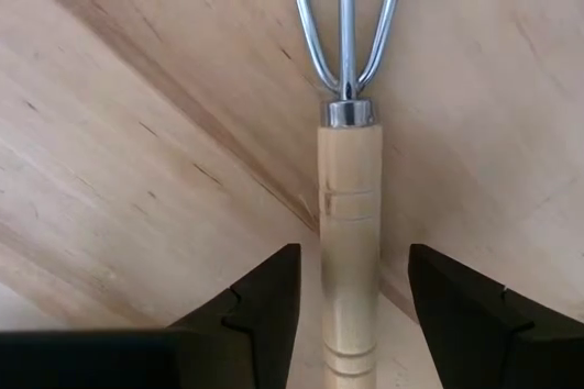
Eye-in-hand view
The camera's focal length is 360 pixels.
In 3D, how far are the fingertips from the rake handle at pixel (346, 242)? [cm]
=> 1.4 centimeters
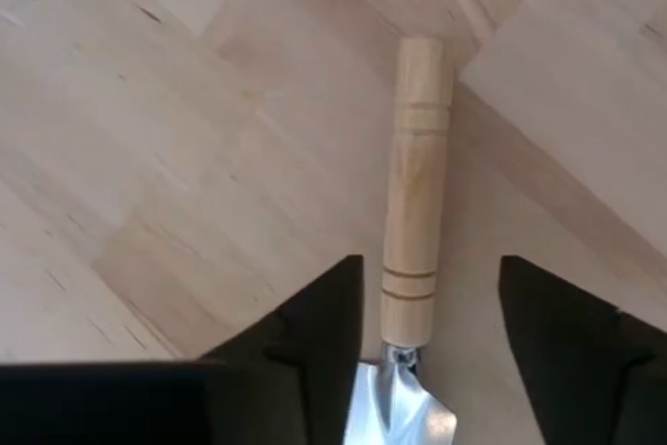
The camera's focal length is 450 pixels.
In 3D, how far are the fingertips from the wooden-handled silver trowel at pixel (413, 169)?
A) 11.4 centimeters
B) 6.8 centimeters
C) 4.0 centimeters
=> C
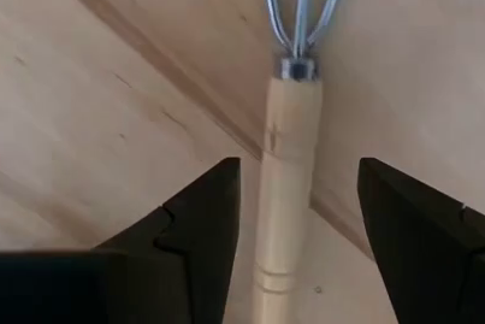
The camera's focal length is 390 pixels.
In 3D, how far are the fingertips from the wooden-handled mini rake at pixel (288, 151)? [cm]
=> 1.5 centimeters
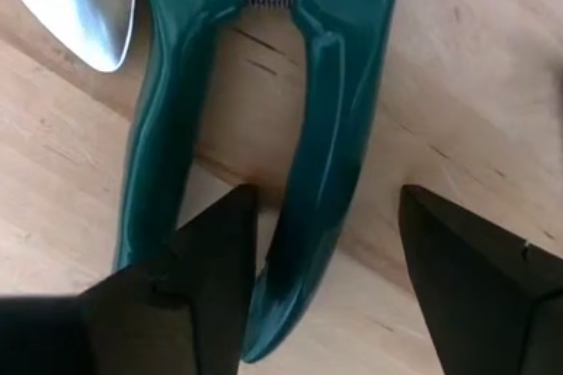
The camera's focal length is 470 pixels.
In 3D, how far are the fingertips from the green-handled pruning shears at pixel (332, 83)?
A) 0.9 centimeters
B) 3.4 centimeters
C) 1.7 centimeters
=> B
